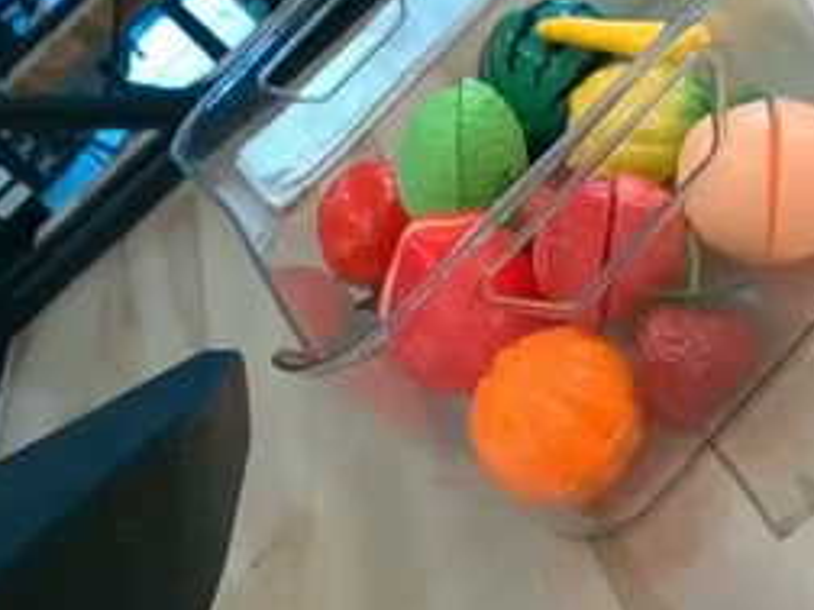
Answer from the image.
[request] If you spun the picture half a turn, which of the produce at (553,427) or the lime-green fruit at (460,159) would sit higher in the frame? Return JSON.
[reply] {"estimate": "the produce"}
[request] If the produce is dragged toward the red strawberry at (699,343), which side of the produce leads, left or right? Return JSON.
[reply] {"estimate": "right"}
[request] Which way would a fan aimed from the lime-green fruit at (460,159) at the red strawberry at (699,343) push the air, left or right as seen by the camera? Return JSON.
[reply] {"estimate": "right"}
